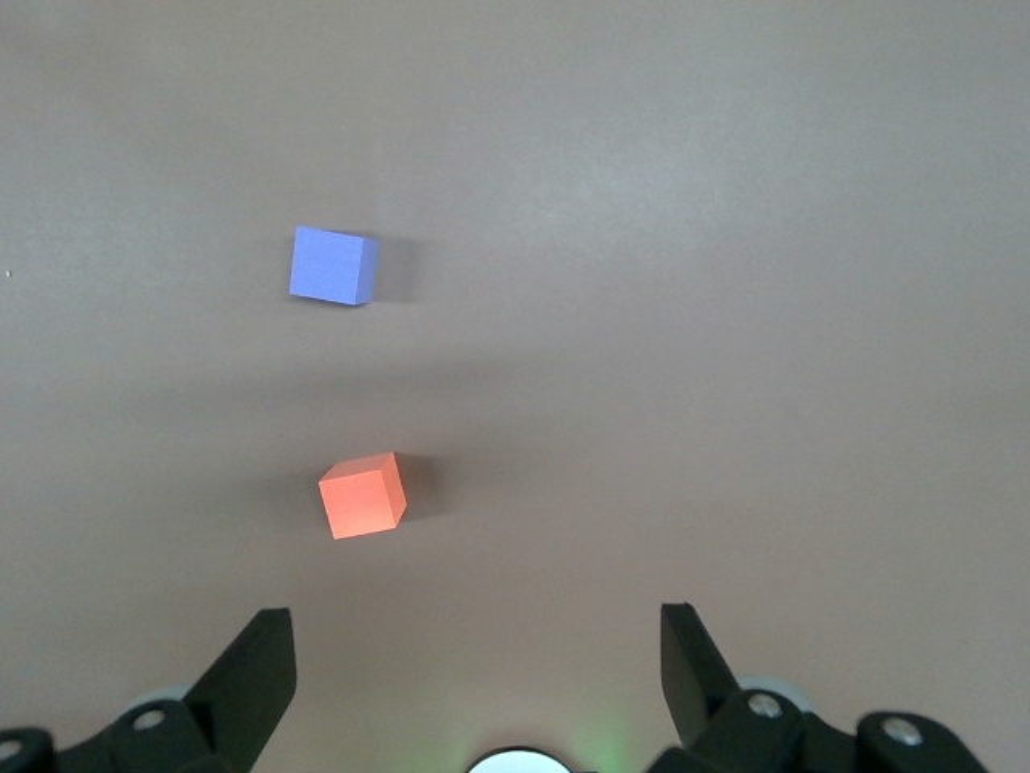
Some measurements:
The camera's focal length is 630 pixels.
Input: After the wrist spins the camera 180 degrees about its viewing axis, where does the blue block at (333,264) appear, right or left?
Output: Right
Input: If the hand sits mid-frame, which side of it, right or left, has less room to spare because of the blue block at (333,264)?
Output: Left
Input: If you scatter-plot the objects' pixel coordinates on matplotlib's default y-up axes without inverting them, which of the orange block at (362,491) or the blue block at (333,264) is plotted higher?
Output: The orange block
